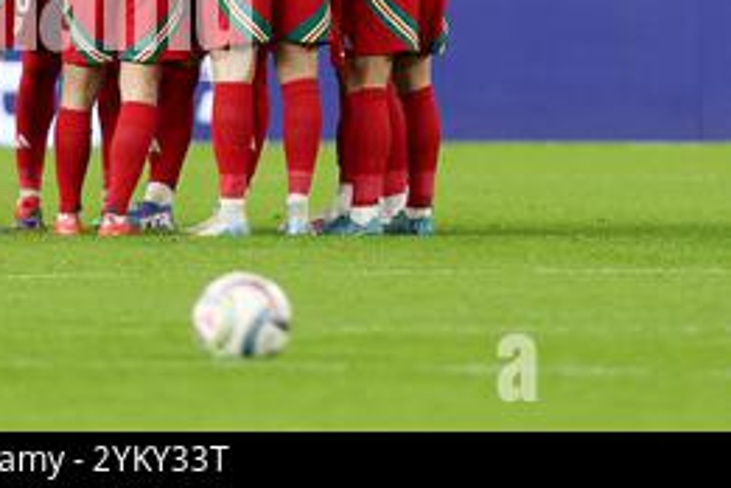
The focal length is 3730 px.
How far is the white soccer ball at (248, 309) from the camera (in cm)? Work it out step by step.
Edges: (191, 314), (292, 314)
Physical span ≈ 30.7 cm
Apparent span = 292 - 191 = 101 px
Depth = focal length * physical span / apparent span = 3730 * 30.7 / 101 = 1133.8 cm
